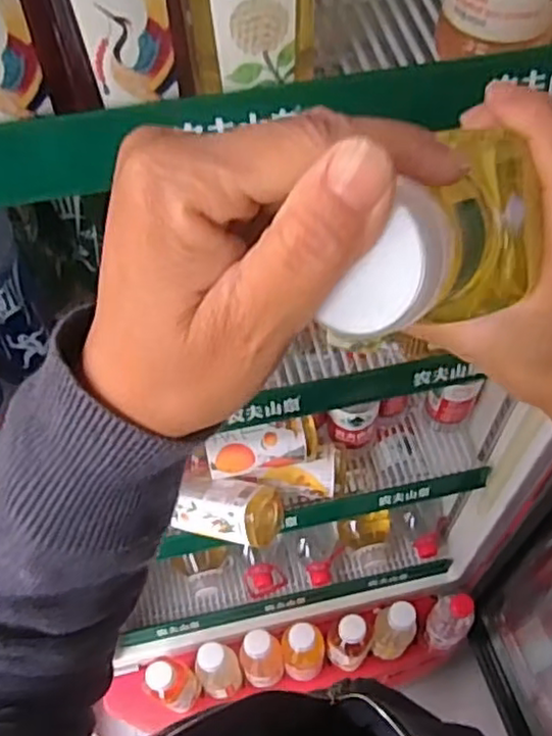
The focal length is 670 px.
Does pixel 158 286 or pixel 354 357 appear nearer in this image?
pixel 158 286

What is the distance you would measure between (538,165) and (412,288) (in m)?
0.092

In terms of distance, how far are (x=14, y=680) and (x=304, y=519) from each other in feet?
1.932

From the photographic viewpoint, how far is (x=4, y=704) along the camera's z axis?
27.1 cm

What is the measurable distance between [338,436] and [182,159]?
2.221ft

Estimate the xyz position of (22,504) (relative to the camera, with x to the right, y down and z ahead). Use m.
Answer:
(-0.084, 0.047, 0.226)

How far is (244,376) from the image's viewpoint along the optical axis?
187mm

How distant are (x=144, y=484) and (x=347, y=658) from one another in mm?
865

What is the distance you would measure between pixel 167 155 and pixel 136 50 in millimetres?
210

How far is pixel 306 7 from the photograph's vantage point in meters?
0.364

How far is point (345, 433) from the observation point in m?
0.822

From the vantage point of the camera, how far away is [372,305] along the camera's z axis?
0.178m

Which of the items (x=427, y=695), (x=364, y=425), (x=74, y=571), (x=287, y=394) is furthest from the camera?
(x=427, y=695)

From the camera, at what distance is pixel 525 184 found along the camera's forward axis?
239 mm

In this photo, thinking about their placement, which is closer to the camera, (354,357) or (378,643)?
(354,357)

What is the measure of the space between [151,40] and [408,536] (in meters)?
0.911

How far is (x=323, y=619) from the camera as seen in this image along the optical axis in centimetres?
99.5

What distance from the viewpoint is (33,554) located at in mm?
228

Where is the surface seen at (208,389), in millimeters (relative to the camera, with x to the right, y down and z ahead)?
(-18, 8, 191)

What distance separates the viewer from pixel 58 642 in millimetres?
265

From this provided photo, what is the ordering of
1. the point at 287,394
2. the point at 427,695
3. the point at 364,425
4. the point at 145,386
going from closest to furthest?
the point at 145,386 → the point at 287,394 → the point at 364,425 → the point at 427,695

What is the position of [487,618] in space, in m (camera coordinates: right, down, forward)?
(0.361, 0.427, 1.068)

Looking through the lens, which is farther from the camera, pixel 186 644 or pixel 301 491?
pixel 186 644
